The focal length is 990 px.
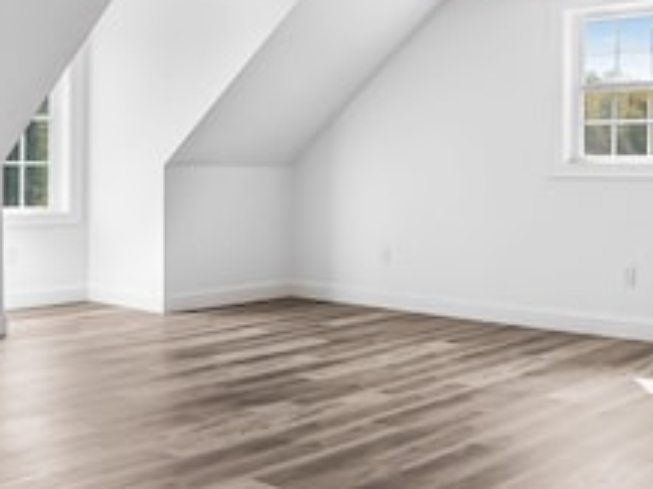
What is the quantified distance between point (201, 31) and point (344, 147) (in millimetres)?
1544

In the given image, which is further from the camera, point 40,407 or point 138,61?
point 138,61

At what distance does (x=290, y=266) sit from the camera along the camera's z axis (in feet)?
27.4

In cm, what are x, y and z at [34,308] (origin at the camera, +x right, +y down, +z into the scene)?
(-213, 45, 758)

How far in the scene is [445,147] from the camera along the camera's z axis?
723 centimetres

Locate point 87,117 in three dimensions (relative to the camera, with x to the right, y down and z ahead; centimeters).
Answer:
(-186, -101, 796)

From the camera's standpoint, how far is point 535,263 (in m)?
6.74

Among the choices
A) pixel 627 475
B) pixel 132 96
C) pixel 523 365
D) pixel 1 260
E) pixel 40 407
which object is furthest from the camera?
pixel 132 96

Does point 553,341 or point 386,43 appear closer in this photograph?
point 553,341

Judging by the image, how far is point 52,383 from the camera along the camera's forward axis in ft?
16.6

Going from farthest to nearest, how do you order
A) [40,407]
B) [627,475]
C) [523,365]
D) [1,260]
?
[1,260], [523,365], [40,407], [627,475]

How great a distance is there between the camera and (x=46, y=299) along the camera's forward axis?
7.75m

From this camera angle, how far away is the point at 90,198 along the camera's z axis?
795cm

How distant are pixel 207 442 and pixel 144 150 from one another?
3.92m

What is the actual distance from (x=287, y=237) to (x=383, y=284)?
1071 millimetres

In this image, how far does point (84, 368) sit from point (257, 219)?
113 inches

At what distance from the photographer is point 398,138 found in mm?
7520

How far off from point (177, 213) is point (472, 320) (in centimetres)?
231

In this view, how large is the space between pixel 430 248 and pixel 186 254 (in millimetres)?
1820

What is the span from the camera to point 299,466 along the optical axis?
361 centimetres

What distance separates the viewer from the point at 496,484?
133 inches

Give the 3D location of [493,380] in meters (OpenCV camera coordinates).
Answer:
(0.85, 0.68, 5.04)

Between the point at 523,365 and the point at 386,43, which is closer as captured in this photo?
the point at 523,365
